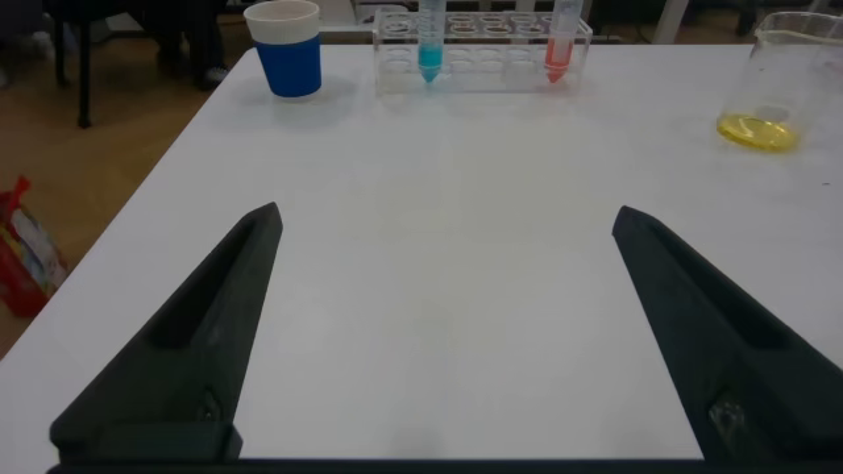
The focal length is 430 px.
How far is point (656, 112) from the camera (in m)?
0.471
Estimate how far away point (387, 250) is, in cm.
31.5
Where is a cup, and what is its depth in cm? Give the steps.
Position in the image: (282, 20)
Opposite edges: (256, 50), (318, 48)
Span in the image = sqrt((318 - 256)**2 + (50 - 48)**2) = 62 px
Real span ~ 6.4 cm
Depth = focal length * real span / span in the image = 430 * 6.4 / 62 = 44.4 cm
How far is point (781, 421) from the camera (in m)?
0.071
